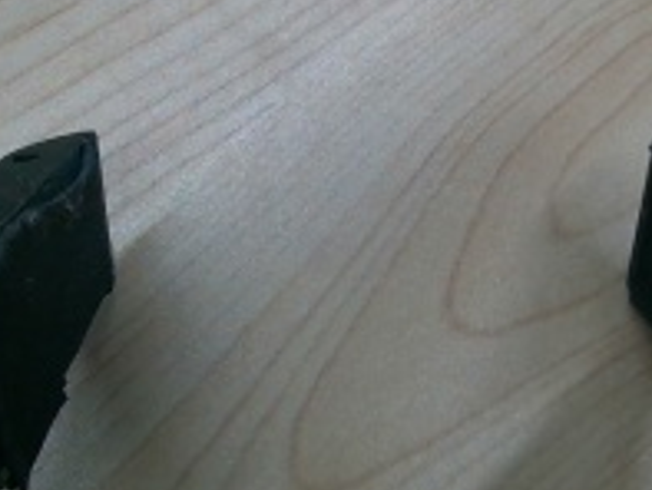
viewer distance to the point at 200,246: 10.6 cm
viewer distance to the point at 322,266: 10.5 cm
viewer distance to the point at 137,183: 10.9 cm
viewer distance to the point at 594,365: 10.0 cm
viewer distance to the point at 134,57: 11.7 cm
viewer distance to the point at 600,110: 11.4 cm
